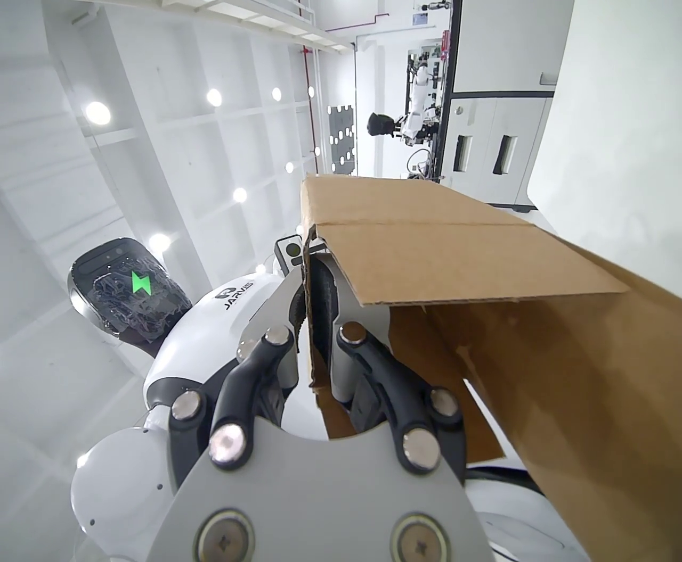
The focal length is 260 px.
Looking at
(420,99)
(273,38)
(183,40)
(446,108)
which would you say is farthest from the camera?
(273,38)

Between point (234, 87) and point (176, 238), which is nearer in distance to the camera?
point (176, 238)

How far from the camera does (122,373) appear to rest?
11.266 ft

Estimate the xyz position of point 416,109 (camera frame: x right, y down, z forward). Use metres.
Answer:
(0.601, -1.240, 1.880)

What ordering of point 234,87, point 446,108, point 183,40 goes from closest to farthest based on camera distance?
point 446,108, point 183,40, point 234,87

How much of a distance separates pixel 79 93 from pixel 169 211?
5.558 ft

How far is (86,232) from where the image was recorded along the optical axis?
261.5cm

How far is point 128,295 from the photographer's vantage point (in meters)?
0.438

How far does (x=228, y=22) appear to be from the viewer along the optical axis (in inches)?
163.94

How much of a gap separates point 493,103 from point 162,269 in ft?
3.359

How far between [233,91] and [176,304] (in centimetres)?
581.8

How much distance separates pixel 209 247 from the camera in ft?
14.788

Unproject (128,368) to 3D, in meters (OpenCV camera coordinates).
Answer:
(-2.959, 1.346, 3.502)

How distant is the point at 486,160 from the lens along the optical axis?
0.866 metres

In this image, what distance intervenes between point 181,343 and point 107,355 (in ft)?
13.556

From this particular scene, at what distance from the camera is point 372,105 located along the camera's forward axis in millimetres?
7281

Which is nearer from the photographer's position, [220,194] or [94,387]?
[94,387]

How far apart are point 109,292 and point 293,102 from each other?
7.575 m

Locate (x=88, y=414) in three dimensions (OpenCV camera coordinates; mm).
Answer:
(-3175, 1806, 3041)

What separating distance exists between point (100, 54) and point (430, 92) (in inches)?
157.66

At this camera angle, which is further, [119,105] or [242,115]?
[242,115]

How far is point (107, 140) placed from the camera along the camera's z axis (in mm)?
2975

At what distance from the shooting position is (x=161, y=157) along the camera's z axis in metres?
3.431
